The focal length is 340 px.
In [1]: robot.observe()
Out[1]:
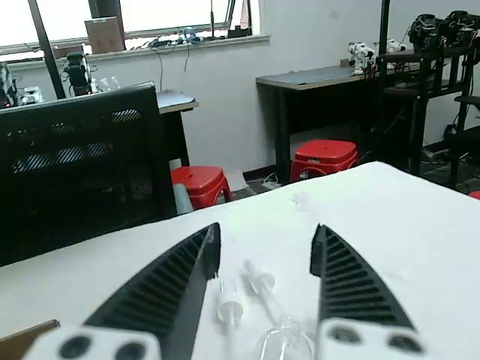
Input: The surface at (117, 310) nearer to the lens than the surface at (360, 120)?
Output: yes
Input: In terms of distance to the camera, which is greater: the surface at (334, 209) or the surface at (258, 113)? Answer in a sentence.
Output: The surface at (258, 113) is further.
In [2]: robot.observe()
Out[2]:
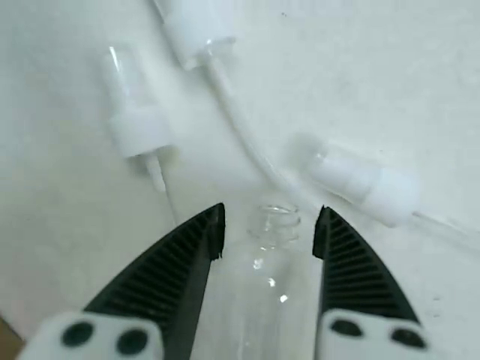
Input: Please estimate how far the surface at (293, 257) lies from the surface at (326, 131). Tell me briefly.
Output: Around 0.06 m, point to point.
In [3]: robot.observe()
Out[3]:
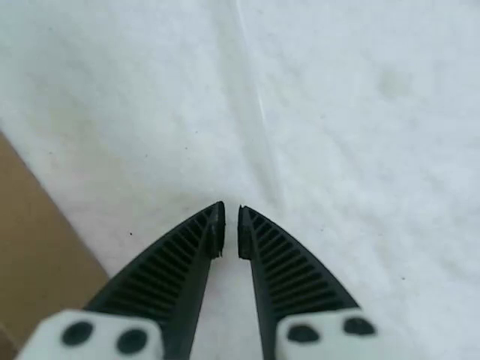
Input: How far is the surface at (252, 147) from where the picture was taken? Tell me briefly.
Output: Roughly 0.13 m.
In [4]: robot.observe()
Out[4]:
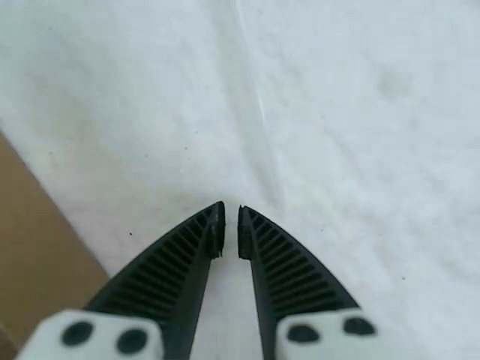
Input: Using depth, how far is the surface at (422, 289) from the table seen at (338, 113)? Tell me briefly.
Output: Around 0.08 m.
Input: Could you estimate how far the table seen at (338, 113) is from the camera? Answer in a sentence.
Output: The camera is 0.12 m from the table seen at (338, 113).
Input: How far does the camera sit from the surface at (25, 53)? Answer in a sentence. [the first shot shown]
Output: The surface at (25, 53) sits about 1.85 m away.
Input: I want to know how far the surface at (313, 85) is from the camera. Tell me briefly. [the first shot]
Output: Somewhere near 1.77 m.
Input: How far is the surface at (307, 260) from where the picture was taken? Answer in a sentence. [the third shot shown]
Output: It's 0.10 m away.
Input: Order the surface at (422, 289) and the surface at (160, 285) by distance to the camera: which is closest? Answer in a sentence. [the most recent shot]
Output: The surface at (160, 285) is closer.
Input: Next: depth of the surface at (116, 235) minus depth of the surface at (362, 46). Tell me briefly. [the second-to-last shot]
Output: Approximately 0.03 m.
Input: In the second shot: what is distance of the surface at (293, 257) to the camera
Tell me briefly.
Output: Depth: 0.17 m.
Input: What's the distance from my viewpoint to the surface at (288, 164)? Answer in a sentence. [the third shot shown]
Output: That's 0.13 m.
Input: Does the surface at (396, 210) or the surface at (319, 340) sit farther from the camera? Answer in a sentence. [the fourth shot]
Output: I think the surface at (396, 210).
